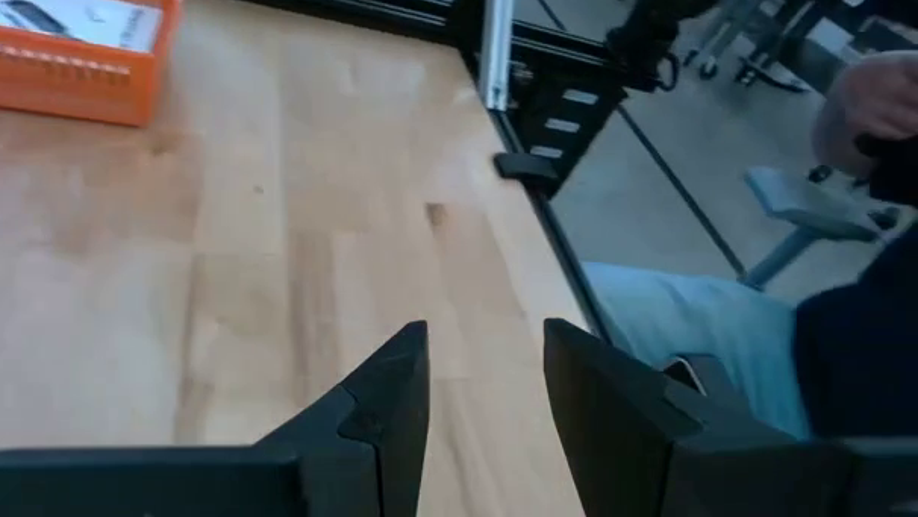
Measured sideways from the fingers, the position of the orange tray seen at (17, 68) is 23.3 cm to the left.
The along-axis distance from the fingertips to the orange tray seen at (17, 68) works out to 17.6 cm.
